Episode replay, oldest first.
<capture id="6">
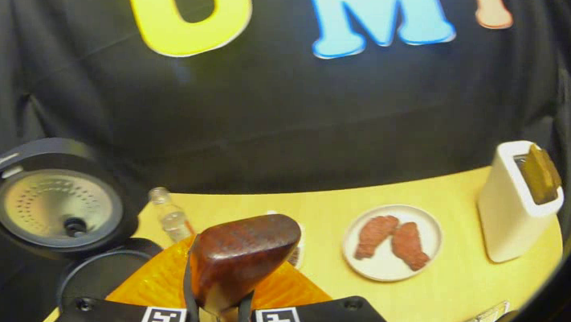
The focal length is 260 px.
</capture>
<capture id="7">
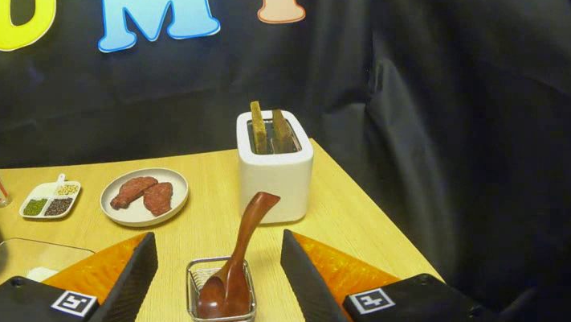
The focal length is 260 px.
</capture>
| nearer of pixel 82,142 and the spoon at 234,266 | the spoon at 234,266 |
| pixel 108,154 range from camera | 66.0 centimetres |
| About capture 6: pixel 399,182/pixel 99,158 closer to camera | pixel 99,158 |
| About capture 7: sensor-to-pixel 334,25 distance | 77.2 centimetres |
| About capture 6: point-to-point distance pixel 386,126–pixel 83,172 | 62.7 centimetres |
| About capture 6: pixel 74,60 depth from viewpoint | 50.0 centimetres |
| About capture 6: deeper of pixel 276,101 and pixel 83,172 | pixel 276,101 |
